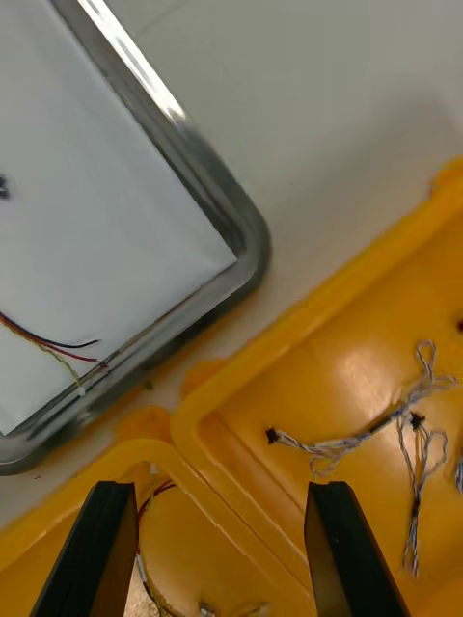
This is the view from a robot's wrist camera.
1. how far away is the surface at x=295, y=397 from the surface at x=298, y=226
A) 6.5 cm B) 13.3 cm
B
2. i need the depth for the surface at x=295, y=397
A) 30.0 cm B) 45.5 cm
A
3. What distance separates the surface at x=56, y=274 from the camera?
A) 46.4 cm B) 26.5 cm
B
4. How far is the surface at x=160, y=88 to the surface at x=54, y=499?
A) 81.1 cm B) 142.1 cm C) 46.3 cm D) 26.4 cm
D
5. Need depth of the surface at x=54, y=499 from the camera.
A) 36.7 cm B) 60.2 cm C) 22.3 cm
C
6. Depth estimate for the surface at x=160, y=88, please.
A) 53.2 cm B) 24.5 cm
B
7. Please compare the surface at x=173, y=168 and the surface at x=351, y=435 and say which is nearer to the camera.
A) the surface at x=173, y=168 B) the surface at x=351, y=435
A
